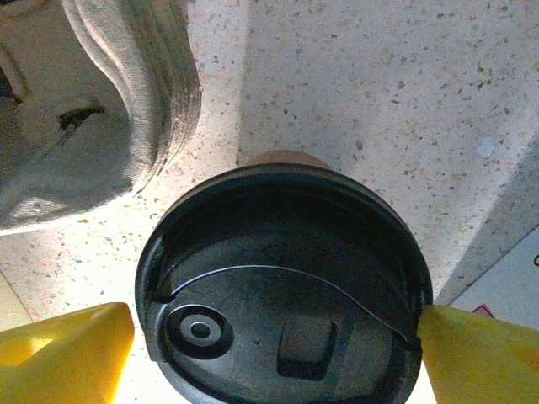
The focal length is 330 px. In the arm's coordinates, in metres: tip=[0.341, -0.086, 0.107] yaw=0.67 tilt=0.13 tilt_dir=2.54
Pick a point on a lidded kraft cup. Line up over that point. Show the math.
Lidded kraft cup: pixel (282, 286)
Going straight down, the gripper lands at: (273, 321)
Gap right in the image: about 0.003 m
Gap up in the image: about 0.017 m
Image right, in the arm's axes = (cos(yaw), sin(yaw)) = (cos(0.67), sin(0.67)) = (0.784, 0.621)
Image up, in the arm's axes = (-sin(yaw), cos(yaw)) = (-0.621, 0.784)
Move = gap right * image right + gap up * image up = 0.003 * (0.784, 0.621) + 0.017 * (-0.621, 0.784) = (-0.008, 0.015) m
New position = tip + move = (0.341, -0.086) + (-0.008, 0.015) = (0.333, -0.071) m
Length of the move = sqrt((-0.008)^2 + 0.015^2) = 0.017 m
Lined up to begin with (within 0.02 m)? 0.017 < 0.02, so yes
